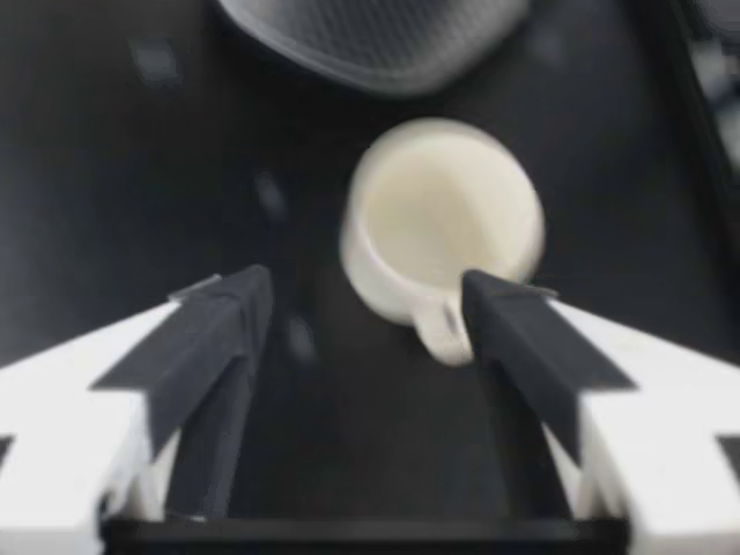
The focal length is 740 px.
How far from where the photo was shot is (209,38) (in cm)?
40.9

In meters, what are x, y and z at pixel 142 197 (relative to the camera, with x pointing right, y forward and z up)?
(-0.114, 0.375, 0.047)

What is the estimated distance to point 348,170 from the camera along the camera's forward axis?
15.76 inches

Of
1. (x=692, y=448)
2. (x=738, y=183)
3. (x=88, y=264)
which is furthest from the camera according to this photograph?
(x=738, y=183)

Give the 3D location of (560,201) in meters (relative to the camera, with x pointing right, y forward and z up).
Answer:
(0.110, 0.418, 0.049)

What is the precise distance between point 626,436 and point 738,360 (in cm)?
40.1

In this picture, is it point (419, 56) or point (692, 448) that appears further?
point (419, 56)

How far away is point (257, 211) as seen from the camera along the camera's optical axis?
38.4 centimetres

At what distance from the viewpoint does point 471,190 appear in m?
0.356

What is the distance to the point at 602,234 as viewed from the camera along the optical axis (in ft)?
1.370

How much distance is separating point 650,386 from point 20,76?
0.393 metres

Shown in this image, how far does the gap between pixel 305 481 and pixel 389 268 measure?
0.119 metres

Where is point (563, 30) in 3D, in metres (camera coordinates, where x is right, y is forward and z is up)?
(0.121, 0.453, 0.159)

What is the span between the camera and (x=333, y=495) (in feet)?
1.161

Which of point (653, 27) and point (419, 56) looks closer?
point (419, 56)

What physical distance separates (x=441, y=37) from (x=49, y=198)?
0.220 metres

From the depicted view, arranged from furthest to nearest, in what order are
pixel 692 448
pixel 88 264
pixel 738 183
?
pixel 738 183
pixel 88 264
pixel 692 448

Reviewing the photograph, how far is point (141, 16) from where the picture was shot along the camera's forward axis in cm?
40.5

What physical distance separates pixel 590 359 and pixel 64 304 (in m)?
0.323

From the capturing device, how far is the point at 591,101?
0.441 m

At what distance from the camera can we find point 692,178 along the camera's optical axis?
1.440 feet

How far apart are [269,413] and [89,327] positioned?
96 mm

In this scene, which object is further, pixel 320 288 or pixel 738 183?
pixel 738 183
